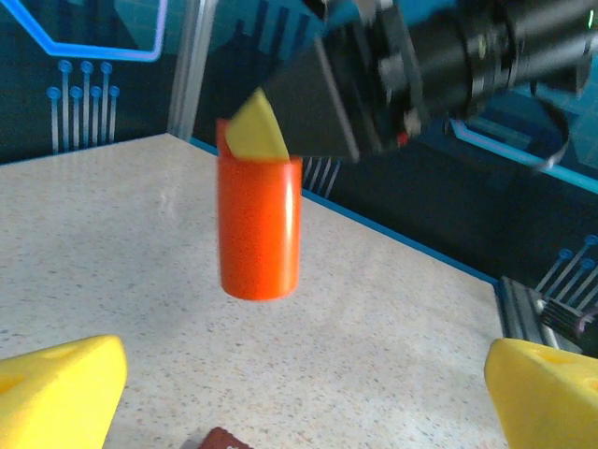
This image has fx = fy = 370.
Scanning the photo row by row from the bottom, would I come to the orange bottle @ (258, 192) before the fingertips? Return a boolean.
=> False
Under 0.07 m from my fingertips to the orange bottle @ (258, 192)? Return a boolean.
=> False
